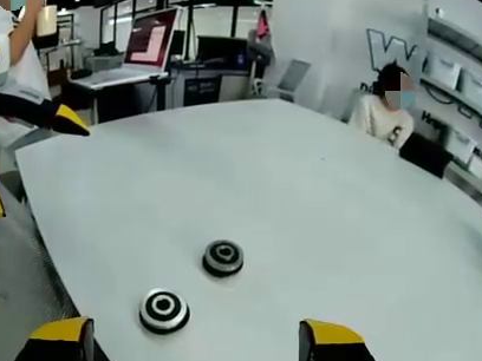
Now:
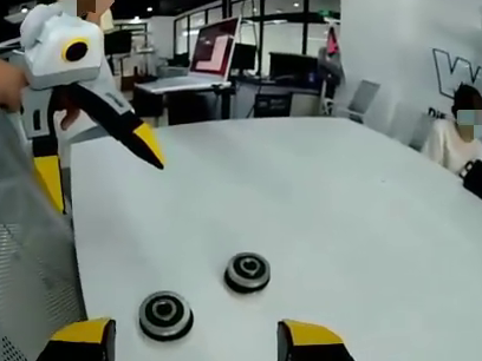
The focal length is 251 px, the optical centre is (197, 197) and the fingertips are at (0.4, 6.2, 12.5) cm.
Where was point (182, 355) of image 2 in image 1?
[185, 346]
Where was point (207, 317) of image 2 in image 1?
[197, 305]
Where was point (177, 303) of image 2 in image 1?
[174, 298]
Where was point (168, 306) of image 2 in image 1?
[166, 301]
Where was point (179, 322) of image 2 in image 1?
[178, 315]
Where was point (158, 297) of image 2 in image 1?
[156, 294]
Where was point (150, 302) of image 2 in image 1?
[149, 299]
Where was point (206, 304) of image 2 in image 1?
[193, 293]
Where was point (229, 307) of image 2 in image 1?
[213, 292]
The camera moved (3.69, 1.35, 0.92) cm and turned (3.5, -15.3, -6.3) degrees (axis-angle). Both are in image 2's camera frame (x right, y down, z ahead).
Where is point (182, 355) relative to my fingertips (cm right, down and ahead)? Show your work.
Same point in image 1: (185, 346)
Lens distortion: large, but it has little effect on this depth
Corrected for the turn = (185, 346) rotated by (-3.5, 15.3, 6.3) degrees = (235, 371)
Shift in x = 235 - 182 = 53 px
Pixels from centre = 235 - 197 = 38 px
Depth = (focal length × move right - pixels from centre × move ahead) / shift = (251 × 3.69 - 38 × 0.92) / 53 = (926.19 - 34.96) / 53 = 891.23 / 53 = 16.8 cm
Right of the camera ≈ -1.2 cm
Down from the camera ≈ 12.4 cm
Offset = (right, down, depth) - fingertips = (-1.2, 12.4, 16.8) - (0.4, 6.2, 12.5) = (-1.6, 6.2, 4.3) cm
Is that point where the fingertips would close? no
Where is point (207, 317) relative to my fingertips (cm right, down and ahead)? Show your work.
Same point in image 1: (197, 305)
Lens distortion: large, but it has little effect on this depth
Corrected for the turn = (197, 305) rotated by (-3.5, 15.3, 6.3) degrees = (253, 331)
Shift in x = 253 - 207 = 46 px
Pixels from centre = 253 - 197 = 56 px
Depth = (focal length × move right - pixels from centre × move ahead) / shift = (251 × 3.69 - 56 × 0.92) / 46 = (926.19 - 51.52) / 46 = 874.67 / 46 = 19.0 cm
Right of the camera ≈ 0.8 cm
Down from the camera ≈ 10.0 cm
Offset = (right, down, depth) - fingertips = (0.8, 10.0, 19.0) - (0.4, 6.2, 12.5) = (0.4, 3.8, 6.5) cm
Is that point where the fingertips would close? no
